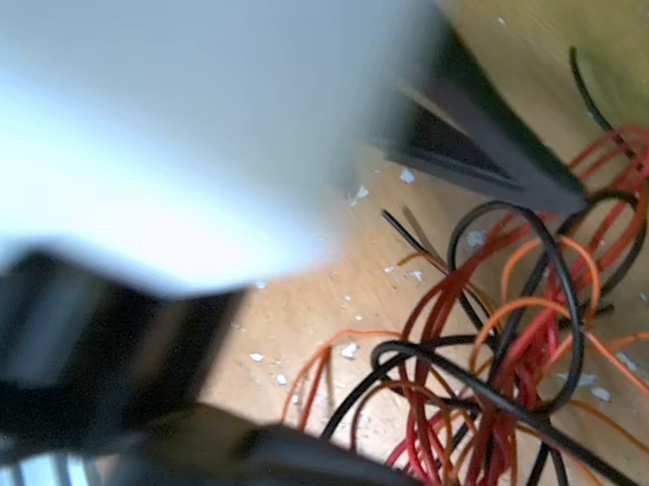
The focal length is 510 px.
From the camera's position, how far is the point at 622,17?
22.1 centimetres

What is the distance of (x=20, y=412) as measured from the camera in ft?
0.31

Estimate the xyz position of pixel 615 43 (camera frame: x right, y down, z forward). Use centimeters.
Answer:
(14.0, -9.0, 22.0)

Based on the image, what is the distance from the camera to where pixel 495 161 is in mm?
123

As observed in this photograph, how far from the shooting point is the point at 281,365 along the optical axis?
0.27 meters

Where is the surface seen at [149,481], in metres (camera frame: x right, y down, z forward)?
(-0.027, 0.036, 0.093)

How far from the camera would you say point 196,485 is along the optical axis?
0.09 m

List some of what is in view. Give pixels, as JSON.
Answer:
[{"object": "red cable", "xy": [484, 451]}]

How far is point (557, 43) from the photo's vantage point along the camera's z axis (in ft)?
0.77

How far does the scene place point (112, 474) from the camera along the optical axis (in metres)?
0.10

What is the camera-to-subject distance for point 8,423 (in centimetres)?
9.2
